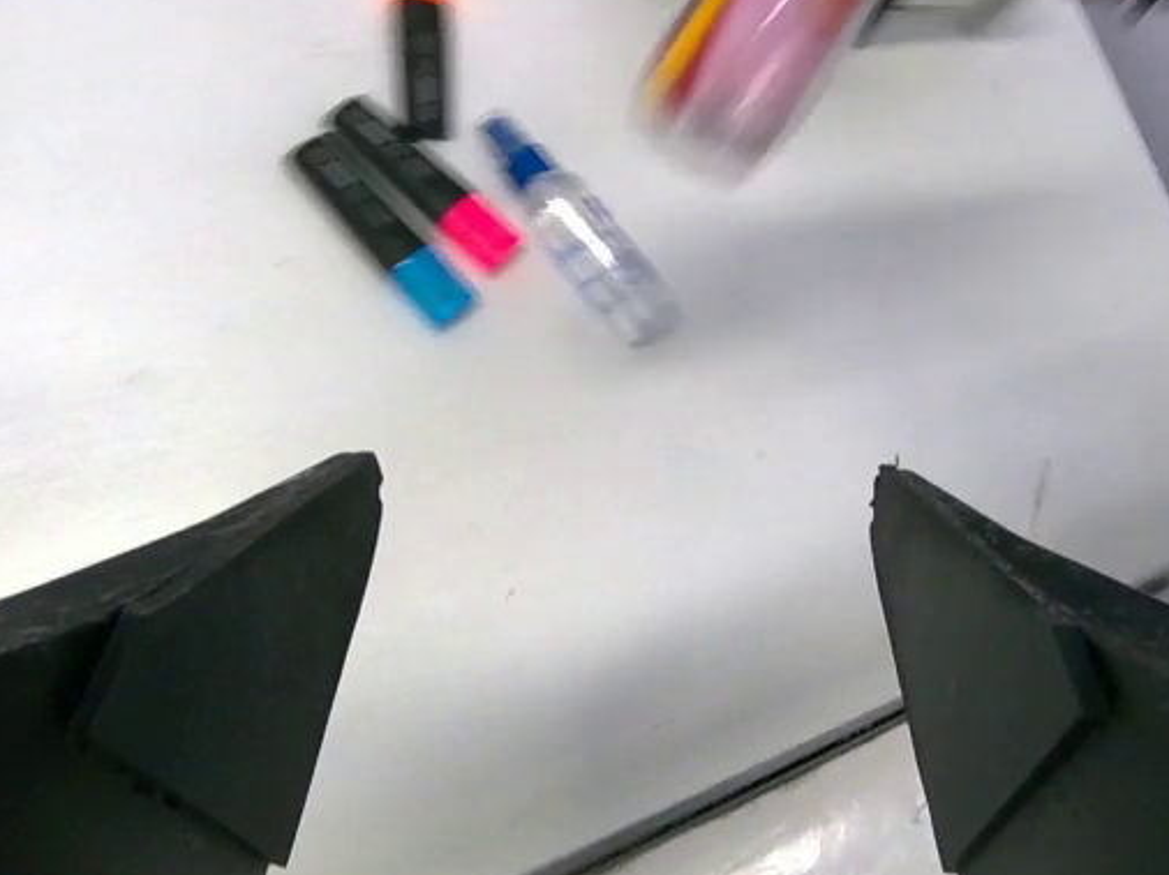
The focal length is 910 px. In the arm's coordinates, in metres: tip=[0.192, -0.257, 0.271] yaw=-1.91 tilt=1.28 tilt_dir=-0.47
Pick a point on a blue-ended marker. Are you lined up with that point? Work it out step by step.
Blue-ended marker: pixel (437, 292)
Spot straight below the gripper: (390, 632)
Offset right in the picture ≈ 0.002 m
Offset up in the picture ≈ 0.147 m
Picture right, in the arm's axes = (cos(yaw), sin(yaw)) = (cos(-1.91), sin(-1.91)) = (-0.333, -0.943)
Picture up, in the arm's axes = (-sin(yaw), cos(yaw)) = (0.943, -0.333)
Move = offset right * picture right + offset up * picture up = 0.002 * (-0.333, -0.943) + 0.147 * (0.943, -0.333) = (0.138, -0.051) m
New position = tip + move = (0.192, -0.257) + (0.138, -0.051) = (0.330, -0.308) m
Distance to move = sqrt(0.138^2 + (-0.051)^2) = 0.147 m
Lined up (within 0.02 m)? 0.147 >= 0.02, so no
